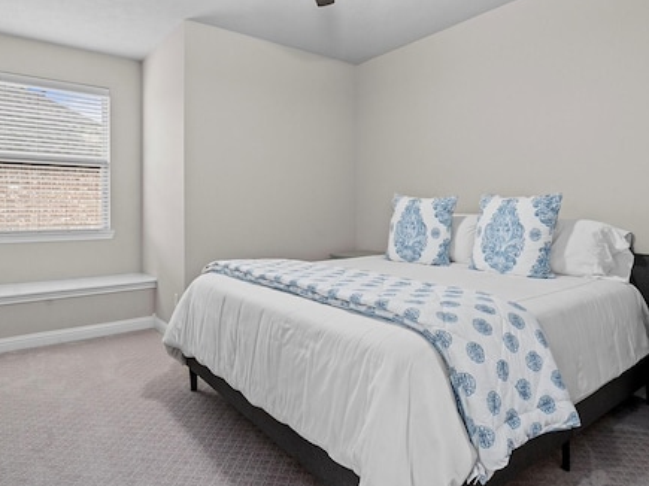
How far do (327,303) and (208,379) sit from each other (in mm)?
1037

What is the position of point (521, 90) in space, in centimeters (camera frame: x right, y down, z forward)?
(141, -109, 317)

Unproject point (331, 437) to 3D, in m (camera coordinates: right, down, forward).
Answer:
(0.03, 0.64, 1.54)

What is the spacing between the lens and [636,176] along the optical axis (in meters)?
2.62

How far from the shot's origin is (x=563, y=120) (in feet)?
9.68

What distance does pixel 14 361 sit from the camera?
346 centimetres

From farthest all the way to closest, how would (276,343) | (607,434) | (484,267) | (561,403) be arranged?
(484,267) → (607,434) → (276,343) → (561,403)

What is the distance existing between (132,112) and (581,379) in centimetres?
441

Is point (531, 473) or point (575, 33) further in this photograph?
point (575, 33)

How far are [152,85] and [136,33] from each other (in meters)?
0.53

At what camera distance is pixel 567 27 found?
9.47 ft

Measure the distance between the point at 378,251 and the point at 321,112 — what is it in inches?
57.6

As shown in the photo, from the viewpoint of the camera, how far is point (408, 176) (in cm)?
414

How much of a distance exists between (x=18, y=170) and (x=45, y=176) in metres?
0.20

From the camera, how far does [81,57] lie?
4.25m

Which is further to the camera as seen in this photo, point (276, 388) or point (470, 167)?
point (470, 167)

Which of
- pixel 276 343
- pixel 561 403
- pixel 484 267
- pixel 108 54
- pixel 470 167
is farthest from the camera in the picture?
pixel 108 54

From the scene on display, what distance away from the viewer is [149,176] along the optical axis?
4.41 metres

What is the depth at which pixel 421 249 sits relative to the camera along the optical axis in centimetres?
310

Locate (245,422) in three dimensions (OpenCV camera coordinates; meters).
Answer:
(-0.41, 0.93, 2.44)

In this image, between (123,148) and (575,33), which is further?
(123,148)

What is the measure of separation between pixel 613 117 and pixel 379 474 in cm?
256

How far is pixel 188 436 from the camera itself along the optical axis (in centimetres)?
231
